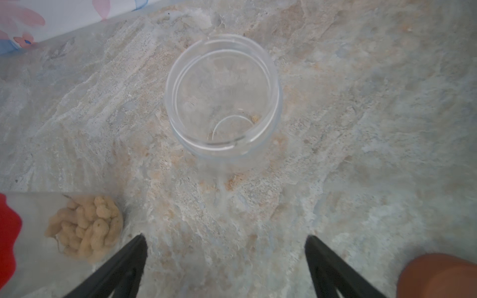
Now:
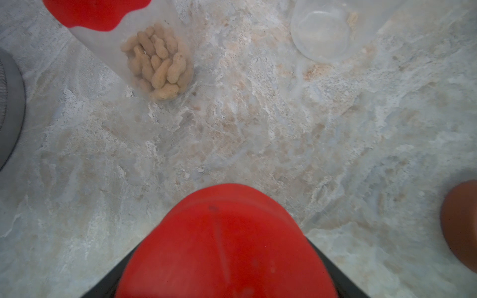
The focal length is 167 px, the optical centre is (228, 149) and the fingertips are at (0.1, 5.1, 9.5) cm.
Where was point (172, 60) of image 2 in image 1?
[92, 230]
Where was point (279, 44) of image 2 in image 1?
[197, 159]
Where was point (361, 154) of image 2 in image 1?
[299, 257]
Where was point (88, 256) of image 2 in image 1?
out of view
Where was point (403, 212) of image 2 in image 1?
out of view
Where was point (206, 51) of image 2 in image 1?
[133, 187]
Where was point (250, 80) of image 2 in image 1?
[178, 206]
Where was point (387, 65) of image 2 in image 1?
[301, 151]
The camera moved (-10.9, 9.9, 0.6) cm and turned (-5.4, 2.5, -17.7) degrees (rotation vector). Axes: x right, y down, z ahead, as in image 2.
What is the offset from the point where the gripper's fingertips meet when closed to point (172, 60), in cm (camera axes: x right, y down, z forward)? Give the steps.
Match in image 1: (92, 230)
Lens distortion: small, but non-square pixels can throw off triangulation
Estimated depth ≈ 15.6 cm
Right of the camera ≈ -5.2 cm
Down from the camera ≈ -7.7 cm
From the fingertips = (right, down, depth) - fingertips = (-5.2, -7.7, 15.6) - (0.1, 5.1, 9.5) = (-5.3, -12.8, 6.1) cm
Between the fingers? no
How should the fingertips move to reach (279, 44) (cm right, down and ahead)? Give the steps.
Match in image 1: (197, 159)
Lens distortion: small, but non-square pixels can throw off triangulation
Estimated depth ≈ 20.4 cm
Right of the camera ≈ 6.3 cm
Down from the camera ≈ -11.9 cm
From the fingertips = (right, down, depth) - fingertips = (6.3, -11.9, 20.4) - (0.1, 5.1, 9.5) = (6.2, -17.0, 10.9) cm
Between the fingers? no
